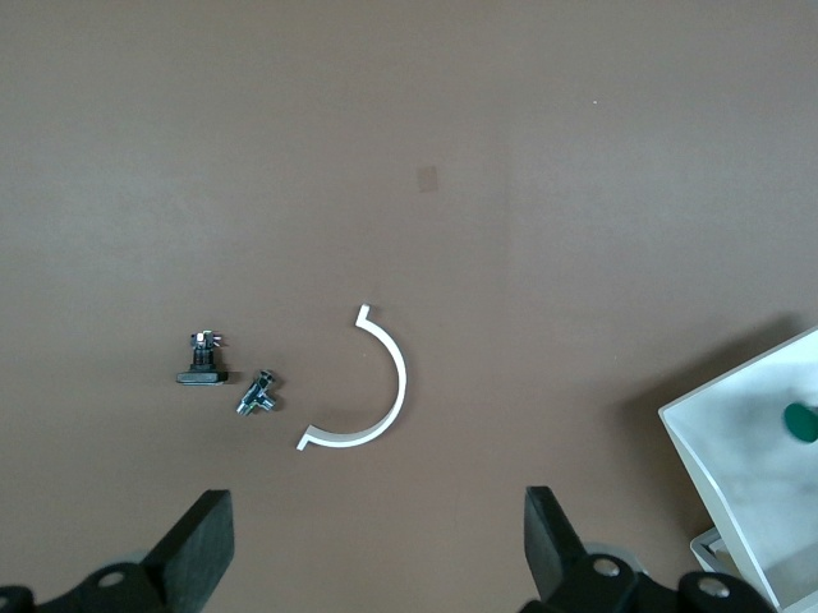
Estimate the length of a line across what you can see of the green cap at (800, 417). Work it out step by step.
Actual span: about 4.4 cm
Opposite edges: (800, 404), (800, 439)
Span in pixels = 439 - 404 = 35 px
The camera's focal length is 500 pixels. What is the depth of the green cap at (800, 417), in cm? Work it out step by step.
Distance from the camera = focal length * actual span / span in pixels = 500 * 4.4 / 35 = 62.9 cm
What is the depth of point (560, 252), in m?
0.590
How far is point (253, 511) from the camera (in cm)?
62.6
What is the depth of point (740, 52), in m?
0.564
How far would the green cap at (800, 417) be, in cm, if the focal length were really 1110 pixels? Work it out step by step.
Distance from the camera = focal length * actual span / span in pixels = 1110 * 4.4 / 35 = 139.5 cm
